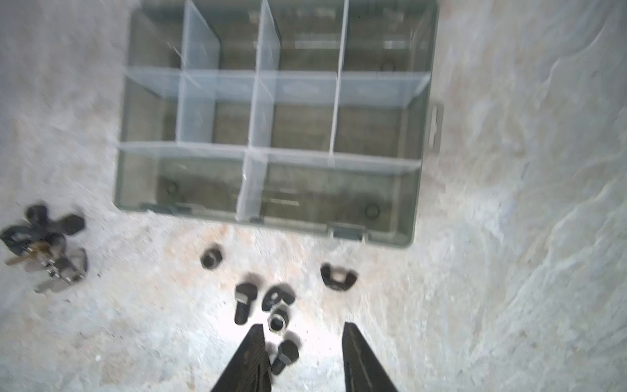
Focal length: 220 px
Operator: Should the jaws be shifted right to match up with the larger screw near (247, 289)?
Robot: no
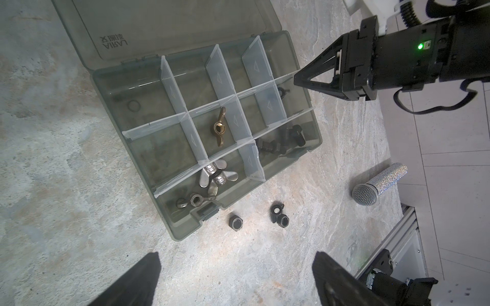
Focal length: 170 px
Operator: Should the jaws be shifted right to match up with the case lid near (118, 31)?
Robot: no
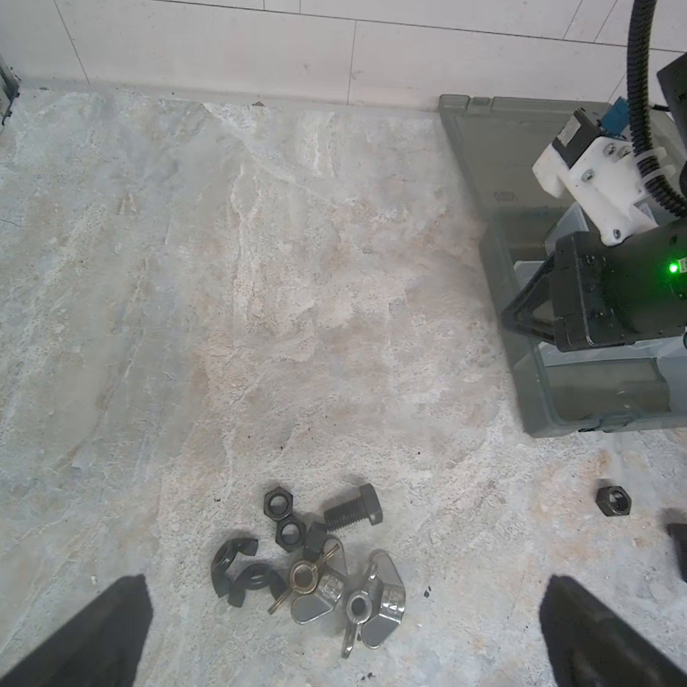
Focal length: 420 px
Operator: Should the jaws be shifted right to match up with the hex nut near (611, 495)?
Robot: yes
